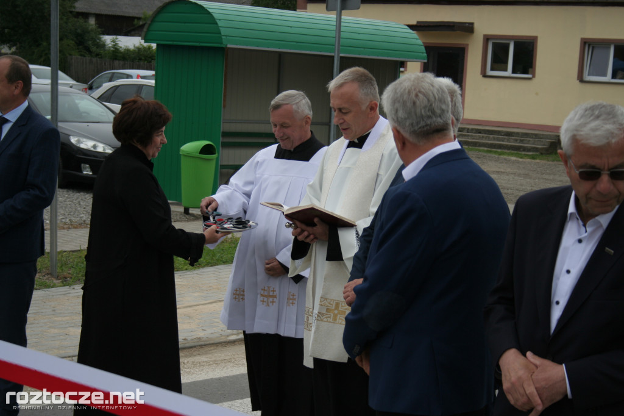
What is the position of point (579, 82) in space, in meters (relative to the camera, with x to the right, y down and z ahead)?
(8.13, -3.83, 22.36)

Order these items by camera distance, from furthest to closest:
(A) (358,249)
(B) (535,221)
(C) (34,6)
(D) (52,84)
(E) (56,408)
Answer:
(C) (34,6) > (D) (52,84) > (E) (56,408) > (A) (358,249) > (B) (535,221)

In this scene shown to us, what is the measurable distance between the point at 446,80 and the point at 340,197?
0.87 meters

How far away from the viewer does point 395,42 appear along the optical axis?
528 inches

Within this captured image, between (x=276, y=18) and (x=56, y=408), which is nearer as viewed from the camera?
(x=56, y=408)

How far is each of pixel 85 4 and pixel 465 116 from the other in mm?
46184

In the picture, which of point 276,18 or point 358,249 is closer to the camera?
point 358,249

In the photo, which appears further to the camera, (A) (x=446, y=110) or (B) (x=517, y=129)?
(B) (x=517, y=129)

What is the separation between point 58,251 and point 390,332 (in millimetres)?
6878

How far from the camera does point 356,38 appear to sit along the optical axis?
1283cm

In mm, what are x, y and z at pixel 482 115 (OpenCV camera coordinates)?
(5594, -3021, 24062)

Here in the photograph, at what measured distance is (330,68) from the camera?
45.2ft

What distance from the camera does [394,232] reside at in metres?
2.66

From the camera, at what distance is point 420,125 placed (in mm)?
2736

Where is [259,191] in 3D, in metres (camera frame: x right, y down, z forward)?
(-0.33, -0.11, 4.66)

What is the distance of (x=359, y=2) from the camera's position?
7844mm

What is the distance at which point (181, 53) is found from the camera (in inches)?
453

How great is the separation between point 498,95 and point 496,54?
4.65 feet

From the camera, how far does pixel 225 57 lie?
12.1m

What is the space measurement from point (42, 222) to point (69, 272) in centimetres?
366

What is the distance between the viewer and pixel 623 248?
7.59 ft

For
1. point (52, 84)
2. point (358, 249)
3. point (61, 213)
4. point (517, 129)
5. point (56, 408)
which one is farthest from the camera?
point (517, 129)

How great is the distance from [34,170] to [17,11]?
34.8 m
